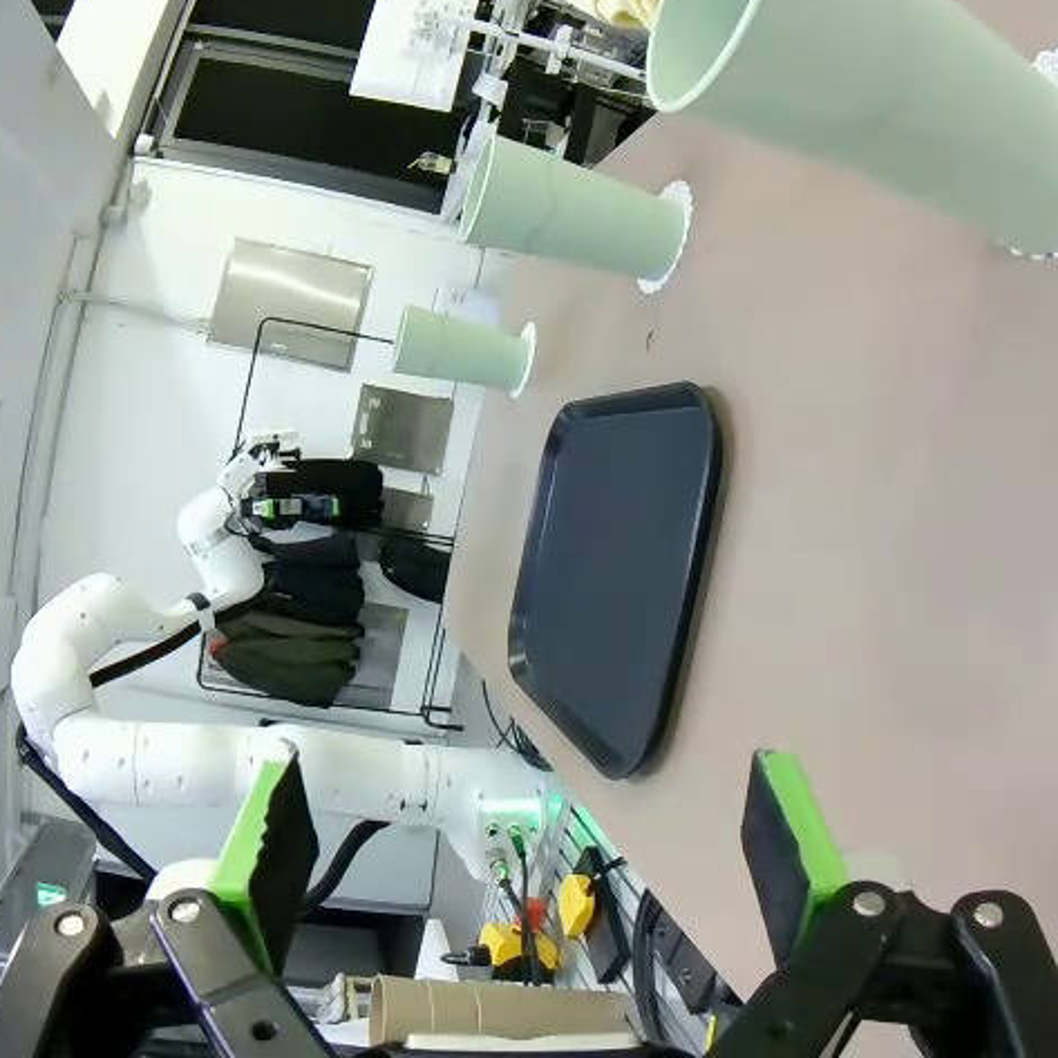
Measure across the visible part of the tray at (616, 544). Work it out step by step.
Physical size ≈ 26.4 cm
Edges: (576, 743), (647, 390)
Size in pixels = √((647 − 576)² + (743 − 390)²) = 360 px
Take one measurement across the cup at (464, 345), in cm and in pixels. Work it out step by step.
Physical size ≈ 7.0 cm
Edges: (459, 381), (468, 324)
Size in pixels = √((468 − 459)² + (381 − 324)²) = 58 px
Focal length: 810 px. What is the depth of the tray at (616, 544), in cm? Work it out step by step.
Depth = focal length × physical size ÷ size in pixels = 810 × 26.4 ÷ 360 = 59.4 cm
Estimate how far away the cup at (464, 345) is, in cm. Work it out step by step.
Depth = focal length × physical size ÷ size in pixels = 810 × 7.0 ÷ 58 = 97.8 cm
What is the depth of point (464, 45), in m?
2.768
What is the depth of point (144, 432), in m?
3.974
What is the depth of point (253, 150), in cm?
401.7
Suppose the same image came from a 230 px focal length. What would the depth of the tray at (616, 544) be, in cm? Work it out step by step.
Depth = focal length × physical size ÷ size in pixels = 230 × 26.4 ÷ 360 = 16.9 cm
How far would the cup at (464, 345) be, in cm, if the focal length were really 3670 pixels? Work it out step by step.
Depth = focal length × physical size ÷ size in pixels = 3670 × 7.0 ÷ 58 = 442.9 cm
